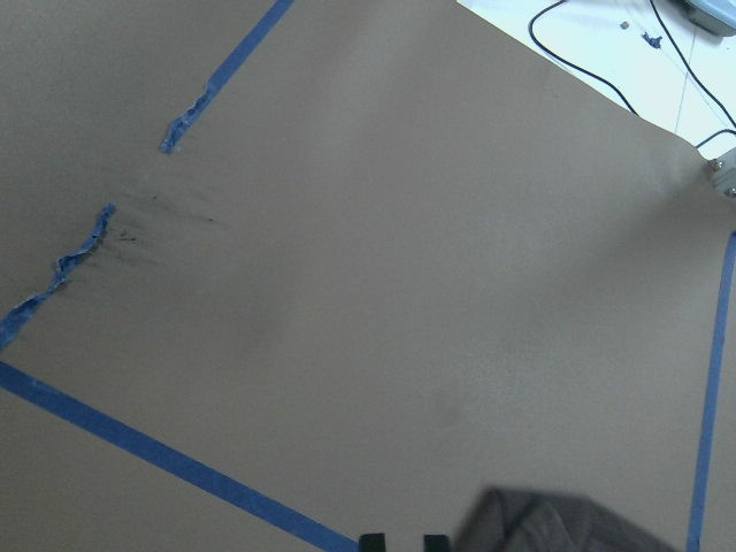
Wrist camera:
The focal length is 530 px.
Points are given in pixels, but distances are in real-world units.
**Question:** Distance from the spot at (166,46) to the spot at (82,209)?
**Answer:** The segment joining the spot at (82,209) and the spot at (166,46) has a length of 12.5cm.

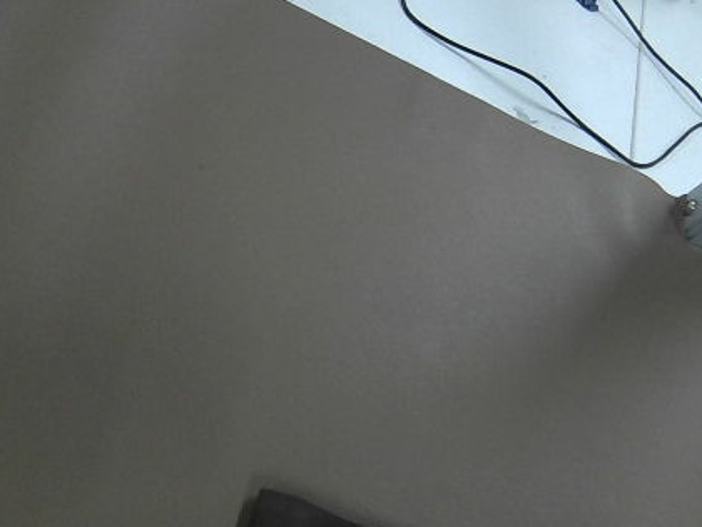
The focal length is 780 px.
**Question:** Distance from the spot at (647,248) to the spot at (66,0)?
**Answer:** The segment joining the spot at (66,0) and the spot at (647,248) has a length of 30.7cm.

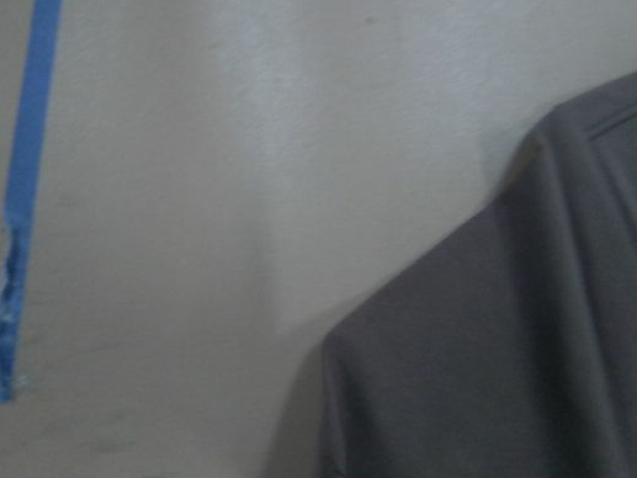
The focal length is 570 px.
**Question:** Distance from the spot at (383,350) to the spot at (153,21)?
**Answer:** The segment joining the spot at (153,21) and the spot at (383,350) has a length of 14.6cm.

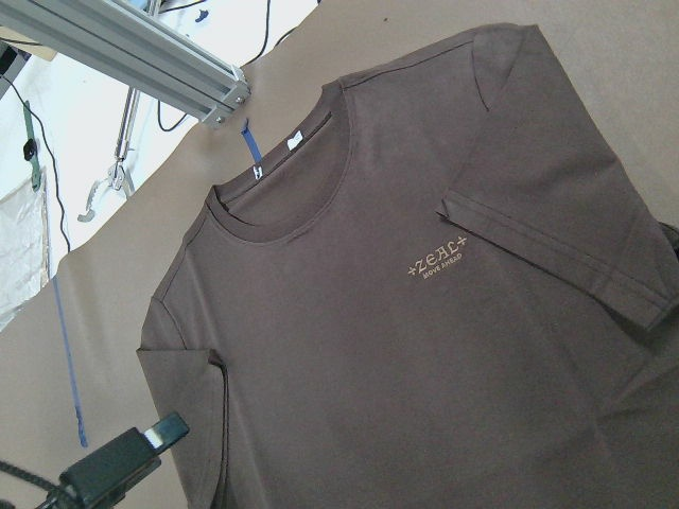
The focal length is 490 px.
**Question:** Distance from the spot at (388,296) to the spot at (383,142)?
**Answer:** The segment joining the spot at (383,142) and the spot at (388,296) has a length of 13.8cm.

